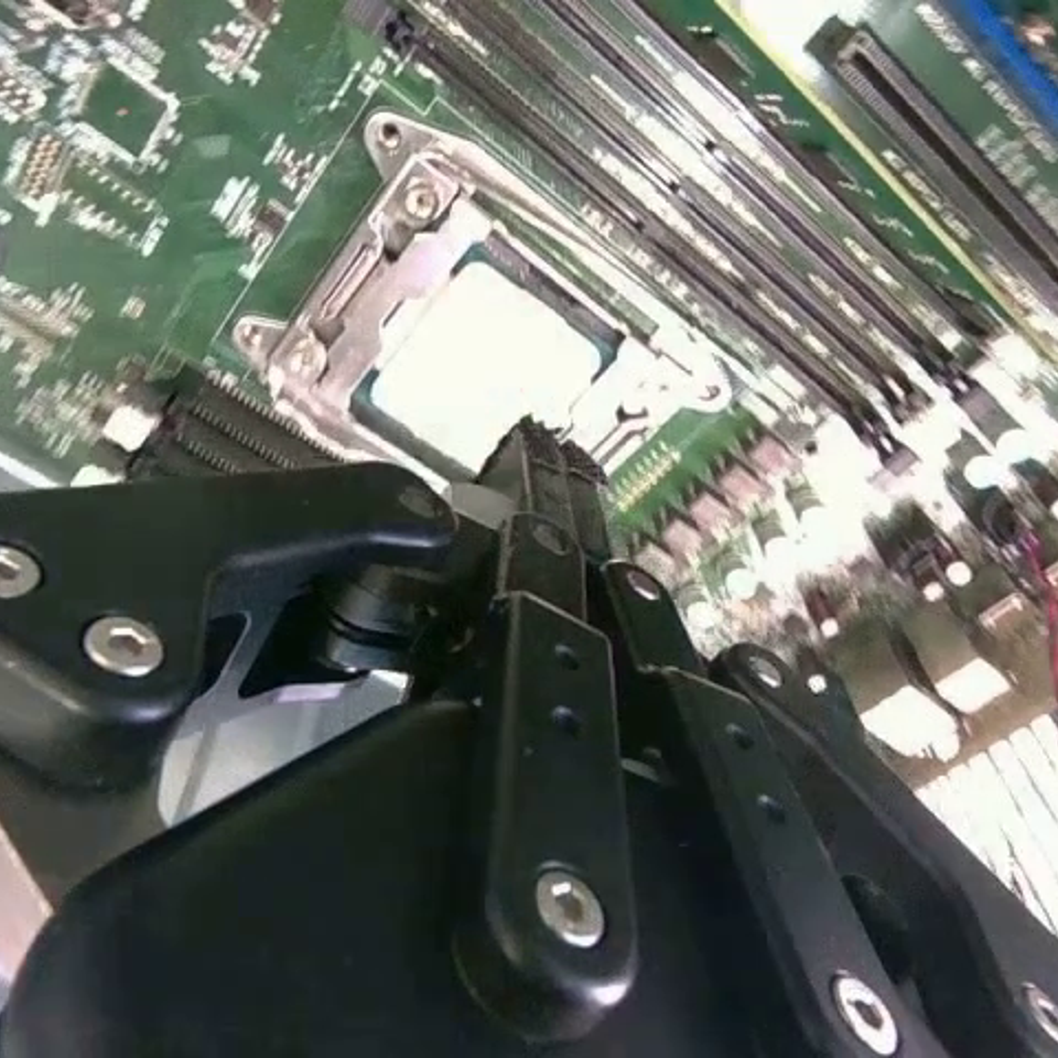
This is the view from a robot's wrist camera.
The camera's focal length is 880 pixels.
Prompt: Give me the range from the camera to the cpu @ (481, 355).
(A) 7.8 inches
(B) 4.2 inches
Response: A

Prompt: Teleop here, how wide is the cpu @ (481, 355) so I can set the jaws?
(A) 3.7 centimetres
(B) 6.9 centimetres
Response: A

